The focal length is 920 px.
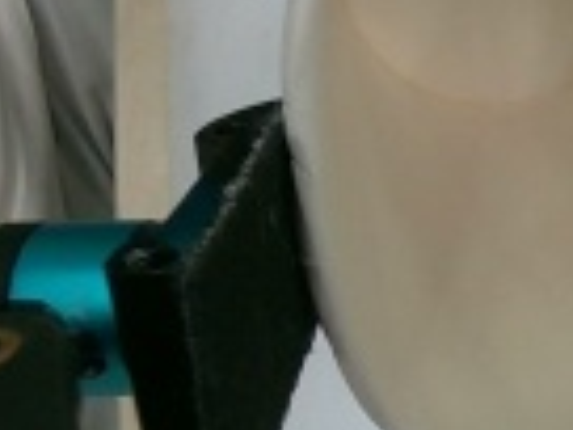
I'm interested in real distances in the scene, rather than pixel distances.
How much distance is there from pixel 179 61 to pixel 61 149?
10.6 centimetres

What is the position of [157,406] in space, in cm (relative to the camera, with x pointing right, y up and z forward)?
(-1.0, -1.6, 8.2)

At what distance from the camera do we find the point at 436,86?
0.17 m

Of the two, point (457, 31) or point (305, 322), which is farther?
point (457, 31)

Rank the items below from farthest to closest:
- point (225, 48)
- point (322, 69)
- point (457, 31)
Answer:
point (225, 48)
point (457, 31)
point (322, 69)

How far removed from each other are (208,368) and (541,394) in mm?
56

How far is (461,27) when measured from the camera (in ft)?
0.54

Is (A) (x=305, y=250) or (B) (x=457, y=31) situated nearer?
(A) (x=305, y=250)

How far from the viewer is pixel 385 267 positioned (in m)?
0.12

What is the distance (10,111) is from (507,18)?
0.22m

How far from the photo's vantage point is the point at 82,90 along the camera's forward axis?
1.209ft

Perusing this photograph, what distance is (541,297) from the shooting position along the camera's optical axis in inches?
5.39

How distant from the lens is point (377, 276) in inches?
4.58

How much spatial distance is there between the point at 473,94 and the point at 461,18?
0.049 feet

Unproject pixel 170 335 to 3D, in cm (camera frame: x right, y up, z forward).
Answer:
(-0.9, -1.0, 8.0)

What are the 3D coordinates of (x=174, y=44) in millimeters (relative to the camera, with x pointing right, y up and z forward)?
(-29, 48, 272)

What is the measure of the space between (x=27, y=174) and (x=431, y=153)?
203 millimetres

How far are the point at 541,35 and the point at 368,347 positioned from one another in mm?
86

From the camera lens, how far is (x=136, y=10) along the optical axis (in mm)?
277

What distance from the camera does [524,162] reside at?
16.2 centimetres

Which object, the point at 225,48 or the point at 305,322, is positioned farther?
the point at 225,48

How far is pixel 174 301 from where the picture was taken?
0.08 meters

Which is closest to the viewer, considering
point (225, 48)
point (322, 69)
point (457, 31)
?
point (322, 69)
